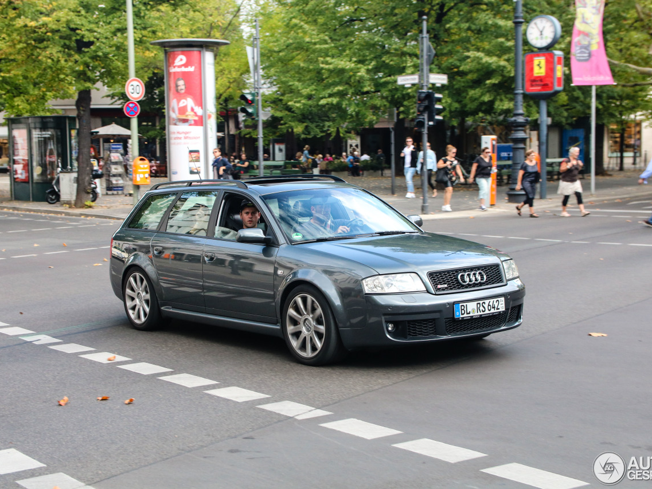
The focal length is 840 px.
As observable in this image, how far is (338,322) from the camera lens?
6456 millimetres

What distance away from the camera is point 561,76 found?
89.1ft

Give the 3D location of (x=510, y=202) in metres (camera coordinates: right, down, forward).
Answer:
(5.82, -1.32, 26.75)

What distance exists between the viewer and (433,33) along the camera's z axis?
31.8 m

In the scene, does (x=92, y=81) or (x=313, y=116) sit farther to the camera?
(x=313, y=116)

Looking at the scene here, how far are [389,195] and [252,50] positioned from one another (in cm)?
839

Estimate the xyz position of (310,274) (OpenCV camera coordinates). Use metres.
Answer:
(-0.12, 0.24, 6.65)

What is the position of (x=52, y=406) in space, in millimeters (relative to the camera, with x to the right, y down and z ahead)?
(-1894, 1124, 5798)

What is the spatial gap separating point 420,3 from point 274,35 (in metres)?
11.8

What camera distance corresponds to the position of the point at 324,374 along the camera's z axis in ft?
21.3

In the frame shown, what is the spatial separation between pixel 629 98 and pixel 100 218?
2450 cm

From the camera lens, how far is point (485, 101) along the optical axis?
30.8 m

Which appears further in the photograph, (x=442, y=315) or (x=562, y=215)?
(x=562, y=215)

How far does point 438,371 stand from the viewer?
651 centimetres

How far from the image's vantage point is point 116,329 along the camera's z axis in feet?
28.6

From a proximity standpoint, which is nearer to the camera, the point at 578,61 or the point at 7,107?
the point at 578,61

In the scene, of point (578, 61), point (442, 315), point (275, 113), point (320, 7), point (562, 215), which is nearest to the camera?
point (442, 315)

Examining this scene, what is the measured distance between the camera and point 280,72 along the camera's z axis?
3744cm

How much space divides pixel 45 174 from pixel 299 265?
26324 mm

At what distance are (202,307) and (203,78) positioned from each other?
1867cm

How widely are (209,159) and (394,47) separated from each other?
9294 mm

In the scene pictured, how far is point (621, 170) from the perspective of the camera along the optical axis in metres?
47.8

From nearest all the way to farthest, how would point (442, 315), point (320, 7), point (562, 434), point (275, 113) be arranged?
point (562, 434) → point (442, 315) → point (320, 7) → point (275, 113)
